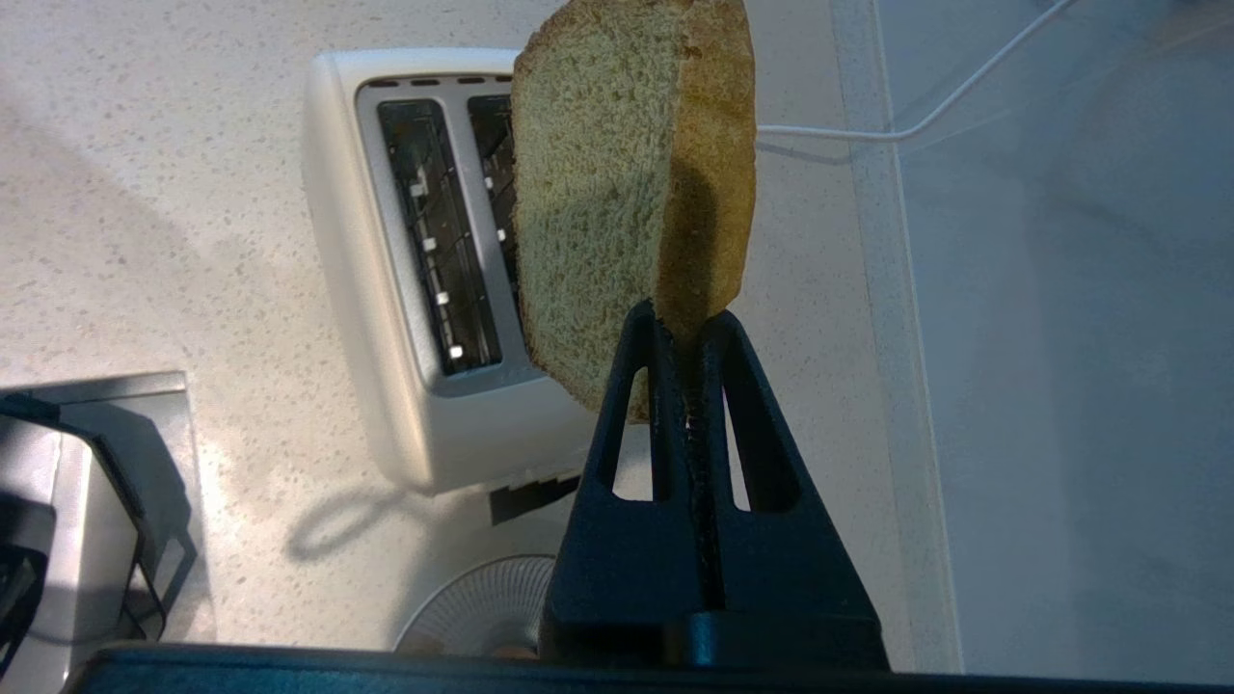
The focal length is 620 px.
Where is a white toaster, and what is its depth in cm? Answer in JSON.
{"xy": [415, 290], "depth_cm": 27.7}
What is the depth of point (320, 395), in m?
0.408
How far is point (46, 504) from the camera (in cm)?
82.9
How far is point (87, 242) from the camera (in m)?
0.359
